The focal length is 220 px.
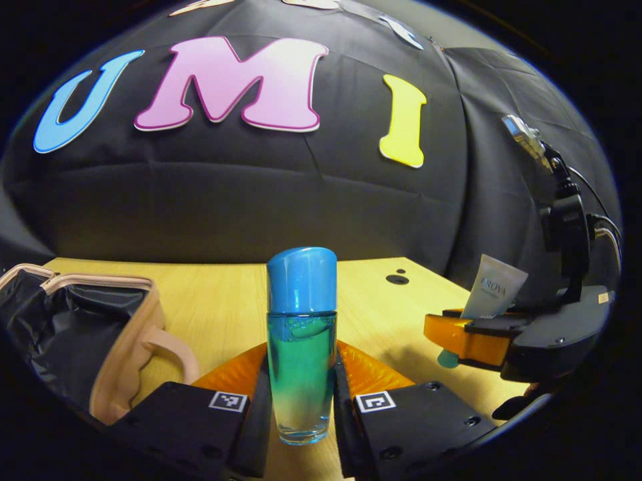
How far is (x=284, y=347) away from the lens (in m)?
0.09

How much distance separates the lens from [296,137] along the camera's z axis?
1.184ft

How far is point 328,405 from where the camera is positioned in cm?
8.6

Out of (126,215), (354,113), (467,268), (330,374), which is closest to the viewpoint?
(330,374)

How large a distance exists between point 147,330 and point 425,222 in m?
0.66

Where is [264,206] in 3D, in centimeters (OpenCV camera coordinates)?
(-10.5, -7.4, 38.6)

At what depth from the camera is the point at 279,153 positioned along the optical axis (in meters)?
0.36

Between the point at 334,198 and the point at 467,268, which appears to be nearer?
the point at 334,198

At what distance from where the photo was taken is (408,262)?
1.856 feet

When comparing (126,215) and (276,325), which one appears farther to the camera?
(126,215)

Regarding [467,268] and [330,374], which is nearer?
[330,374]

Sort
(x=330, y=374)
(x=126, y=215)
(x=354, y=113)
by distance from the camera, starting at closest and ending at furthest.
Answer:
(x=330, y=374) < (x=126, y=215) < (x=354, y=113)

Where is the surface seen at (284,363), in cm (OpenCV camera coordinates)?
(-1.7, 7.1, 9.1)

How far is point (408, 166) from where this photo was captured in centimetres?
48.4

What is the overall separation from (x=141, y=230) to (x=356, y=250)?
484mm

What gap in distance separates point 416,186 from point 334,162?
0.25 m

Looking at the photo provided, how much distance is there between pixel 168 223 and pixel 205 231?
7.9 centimetres

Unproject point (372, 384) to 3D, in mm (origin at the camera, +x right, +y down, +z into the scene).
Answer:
(26, 76, 77)

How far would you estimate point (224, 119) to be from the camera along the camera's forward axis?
0.30 metres

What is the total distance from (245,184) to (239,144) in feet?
0.28

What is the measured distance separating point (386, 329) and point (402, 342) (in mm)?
36

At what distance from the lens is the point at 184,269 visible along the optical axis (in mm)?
368

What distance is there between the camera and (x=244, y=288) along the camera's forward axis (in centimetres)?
35.3
